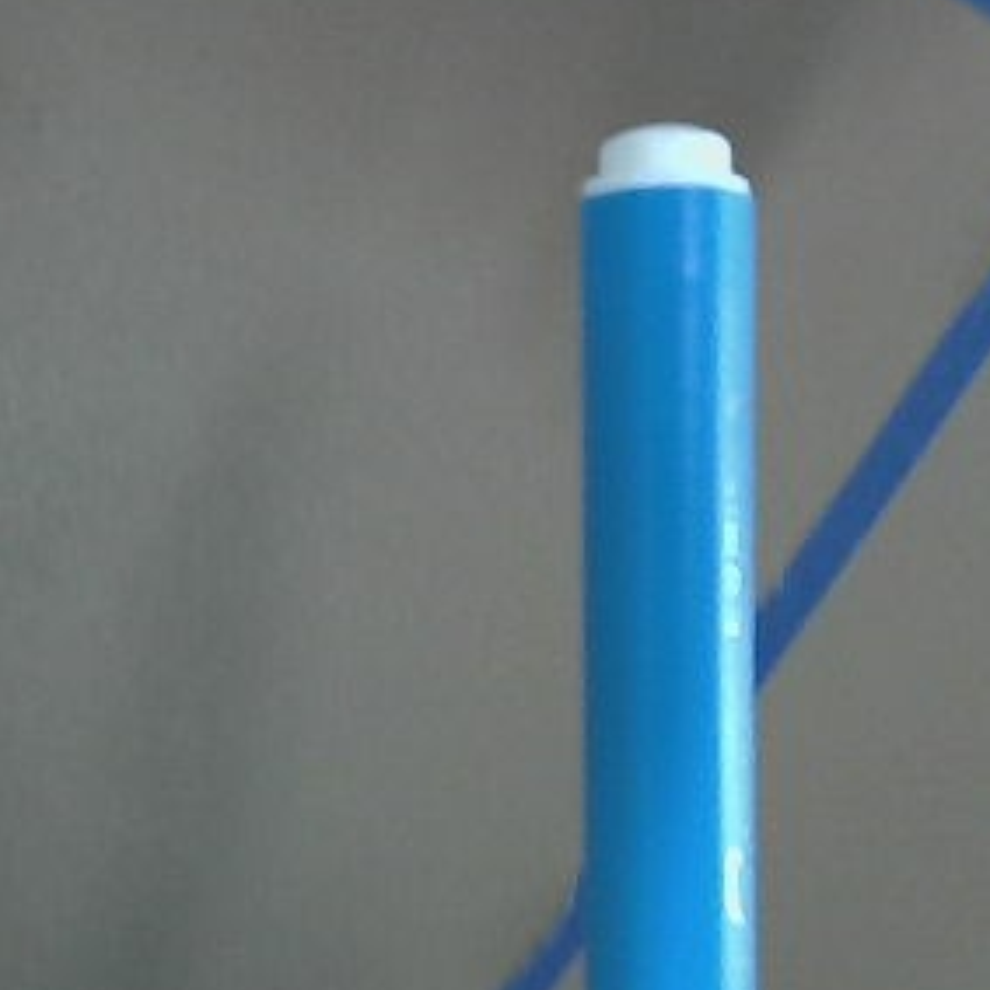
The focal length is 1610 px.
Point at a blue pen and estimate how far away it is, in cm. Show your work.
Location: (669, 239)
Edges: (587, 682), (751, 681)
Apparent size = sqrt((751 - 587)^2 + (682 - 681)^2) = 164 px
Real size ≈ 1.4 cm
Depth = focal length * real size / apparent size = 1610 * 1.4 / 164 = 13.7 cm
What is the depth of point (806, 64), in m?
0.266
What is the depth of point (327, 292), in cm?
26.4
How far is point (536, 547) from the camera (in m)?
0.287
